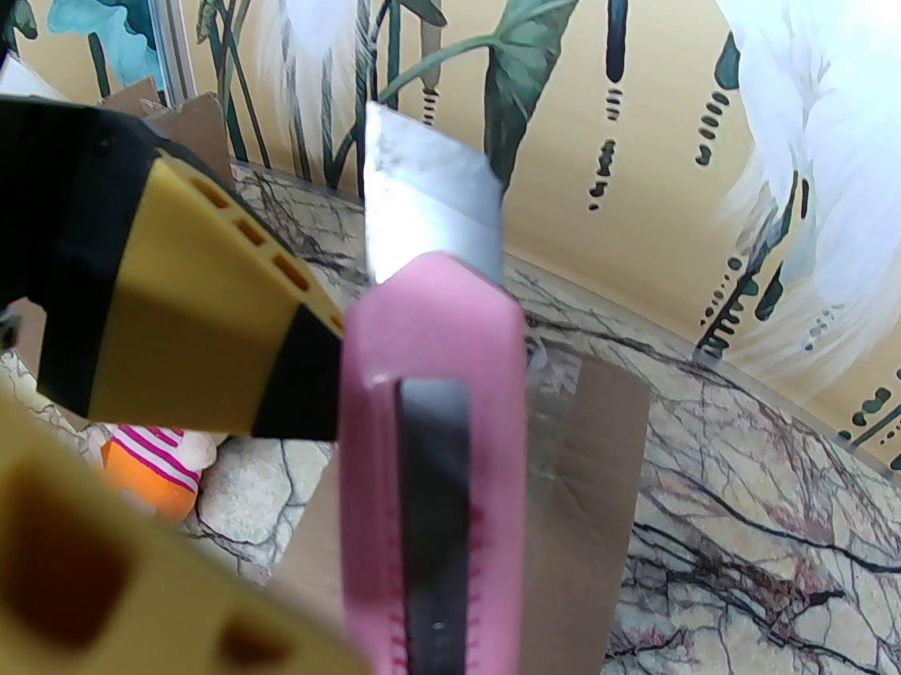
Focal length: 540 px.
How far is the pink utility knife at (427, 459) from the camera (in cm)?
7.3
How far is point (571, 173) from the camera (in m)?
0.460
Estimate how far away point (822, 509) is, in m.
0.394
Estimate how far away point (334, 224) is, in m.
0.582
